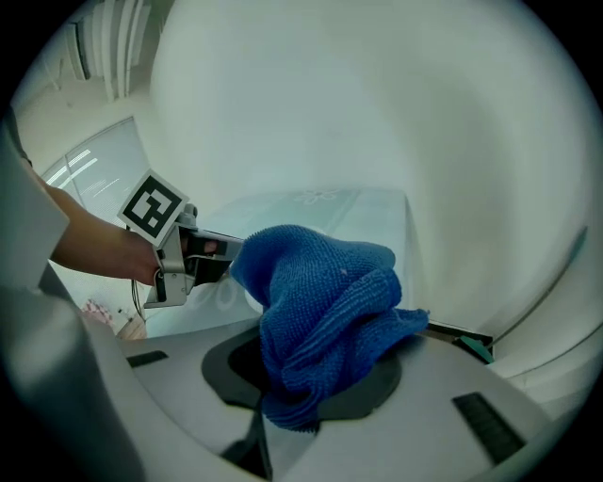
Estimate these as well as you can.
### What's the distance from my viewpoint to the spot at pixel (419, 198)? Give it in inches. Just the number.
13

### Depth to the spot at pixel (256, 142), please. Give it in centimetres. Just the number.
52

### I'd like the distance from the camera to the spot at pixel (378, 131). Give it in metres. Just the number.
0.30

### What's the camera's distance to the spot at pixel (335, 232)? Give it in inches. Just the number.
11

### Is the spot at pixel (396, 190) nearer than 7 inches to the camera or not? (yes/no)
no

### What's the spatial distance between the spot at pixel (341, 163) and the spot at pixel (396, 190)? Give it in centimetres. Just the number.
19

